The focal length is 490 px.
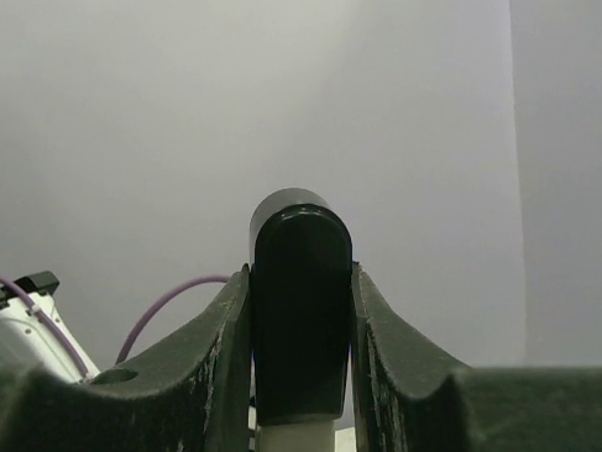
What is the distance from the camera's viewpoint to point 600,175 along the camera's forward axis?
775 mm

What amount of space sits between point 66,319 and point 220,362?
788mm

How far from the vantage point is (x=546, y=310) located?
930mm

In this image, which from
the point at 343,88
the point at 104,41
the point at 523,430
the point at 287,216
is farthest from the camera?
the point at 343,88

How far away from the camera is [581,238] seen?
32.62 inches

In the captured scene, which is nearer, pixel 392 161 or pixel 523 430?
pixel 523 430

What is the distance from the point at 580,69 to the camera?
0.792 m

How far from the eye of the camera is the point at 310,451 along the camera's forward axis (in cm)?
14.9

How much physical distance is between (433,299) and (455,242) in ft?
0.391

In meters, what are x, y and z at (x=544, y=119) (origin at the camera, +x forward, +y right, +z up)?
(0.881, 0.456, 0.200)

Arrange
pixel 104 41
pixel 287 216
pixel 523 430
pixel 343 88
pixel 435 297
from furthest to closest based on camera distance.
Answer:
pixel 435 297 > pixel 343 88 > pixel 104 41 > pixel 287 216 > pixel 523 430

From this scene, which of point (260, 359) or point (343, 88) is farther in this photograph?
point (343, 88)

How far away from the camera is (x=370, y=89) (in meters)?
0.866

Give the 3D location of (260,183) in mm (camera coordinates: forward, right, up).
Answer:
(836, -69, 73)

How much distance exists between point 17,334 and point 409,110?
70.1 centimetres

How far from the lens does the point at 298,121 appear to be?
2.759 feet

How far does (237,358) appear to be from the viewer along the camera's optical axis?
104 mm

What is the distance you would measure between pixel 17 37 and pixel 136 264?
382 millimetres

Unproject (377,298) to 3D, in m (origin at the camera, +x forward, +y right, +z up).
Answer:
(0.121, 0.019, -0.018)

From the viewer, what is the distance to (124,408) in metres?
0.047

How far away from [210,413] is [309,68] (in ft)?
2.672

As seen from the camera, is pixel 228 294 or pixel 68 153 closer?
pixel 228 294
